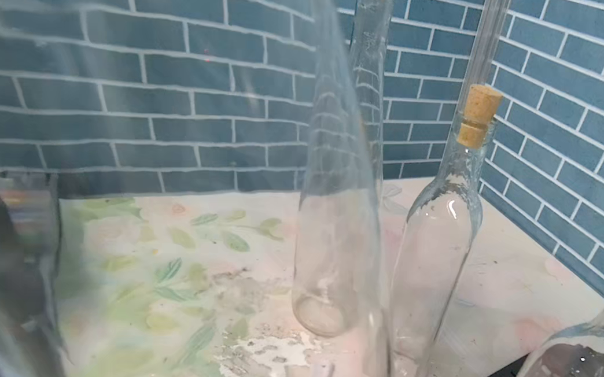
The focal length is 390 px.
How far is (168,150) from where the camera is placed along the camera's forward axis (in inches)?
26.81

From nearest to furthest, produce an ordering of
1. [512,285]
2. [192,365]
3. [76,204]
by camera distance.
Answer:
[192,365] < [512,285] < [76,204]

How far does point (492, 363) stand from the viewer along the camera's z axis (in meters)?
0.403

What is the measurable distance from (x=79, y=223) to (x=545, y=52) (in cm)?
77.0

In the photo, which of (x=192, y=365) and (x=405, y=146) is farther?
(x=405, y=146)

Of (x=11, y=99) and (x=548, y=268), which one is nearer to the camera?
(x=548, y=268)

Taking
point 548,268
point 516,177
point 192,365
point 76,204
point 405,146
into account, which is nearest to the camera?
point 192,365

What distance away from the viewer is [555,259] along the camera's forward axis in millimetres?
593

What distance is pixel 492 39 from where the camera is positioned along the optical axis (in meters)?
0.762

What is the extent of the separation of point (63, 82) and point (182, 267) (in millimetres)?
313

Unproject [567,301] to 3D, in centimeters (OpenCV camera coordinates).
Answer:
(39.9, 15.5, 50.7)

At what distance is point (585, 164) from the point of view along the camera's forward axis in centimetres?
57.9

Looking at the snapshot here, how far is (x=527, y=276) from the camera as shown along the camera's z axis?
552 millimetres

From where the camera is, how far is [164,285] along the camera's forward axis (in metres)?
0.496

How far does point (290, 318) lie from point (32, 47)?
495 mm

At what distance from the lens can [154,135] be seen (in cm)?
67.7

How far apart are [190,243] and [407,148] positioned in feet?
1.618

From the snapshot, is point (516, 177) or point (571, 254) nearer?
point (571, 254)

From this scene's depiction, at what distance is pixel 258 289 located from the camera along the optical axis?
46.7 cm

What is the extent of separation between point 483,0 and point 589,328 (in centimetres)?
72.8

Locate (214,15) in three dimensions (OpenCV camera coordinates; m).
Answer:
(-0.111, -0.216, 0.622)

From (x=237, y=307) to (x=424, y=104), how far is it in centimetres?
57.0

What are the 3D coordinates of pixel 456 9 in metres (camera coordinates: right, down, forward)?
(0.290, -0.305, 0.741)
